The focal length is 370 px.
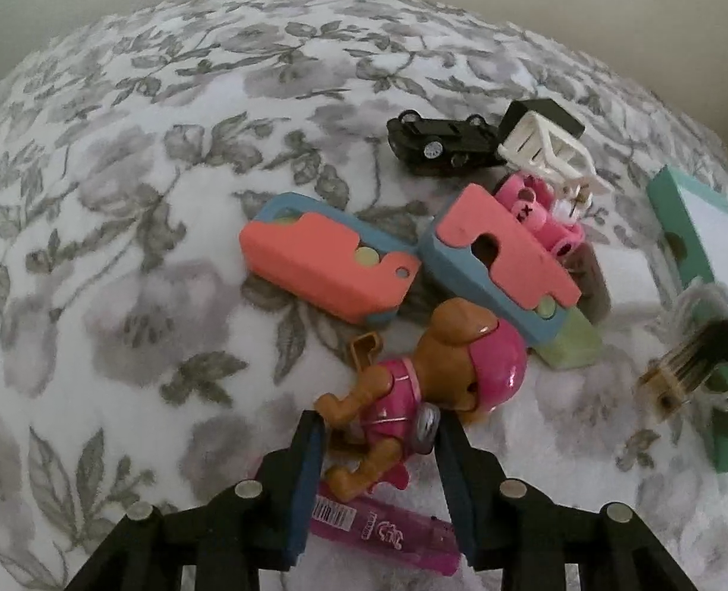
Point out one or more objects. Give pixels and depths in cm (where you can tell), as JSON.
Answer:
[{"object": "pink lighter", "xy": [384, 532], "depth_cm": 10.2}, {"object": "pink band", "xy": [538, 211]}, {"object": "black toy car", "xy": [440, 137], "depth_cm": 16.9}, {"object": "toy dog", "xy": [425, 384], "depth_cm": 10.9}]

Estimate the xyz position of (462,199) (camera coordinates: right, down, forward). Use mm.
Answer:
(36, -36, 130)

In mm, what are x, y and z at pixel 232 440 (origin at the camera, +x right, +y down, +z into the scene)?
(-49, 52, 121)

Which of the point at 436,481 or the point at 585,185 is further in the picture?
the point at 585,185

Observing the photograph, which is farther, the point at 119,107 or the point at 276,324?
the point at 119,107

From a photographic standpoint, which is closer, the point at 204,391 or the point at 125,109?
the point at 204,391

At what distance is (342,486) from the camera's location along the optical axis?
100 mm

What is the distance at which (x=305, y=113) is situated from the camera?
0.205 metres

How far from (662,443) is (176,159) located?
31.2 centimetres

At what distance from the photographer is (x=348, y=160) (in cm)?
18.9

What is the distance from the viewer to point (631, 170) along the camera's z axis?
234 millimetres

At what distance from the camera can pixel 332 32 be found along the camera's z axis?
0.273 m

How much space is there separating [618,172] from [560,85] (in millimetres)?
110

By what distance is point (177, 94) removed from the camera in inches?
8.25

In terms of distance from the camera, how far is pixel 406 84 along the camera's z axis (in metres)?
0.234

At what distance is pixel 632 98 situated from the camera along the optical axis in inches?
12.58

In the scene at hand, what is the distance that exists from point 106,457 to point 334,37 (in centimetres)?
34.3

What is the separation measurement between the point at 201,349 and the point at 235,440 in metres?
0.039
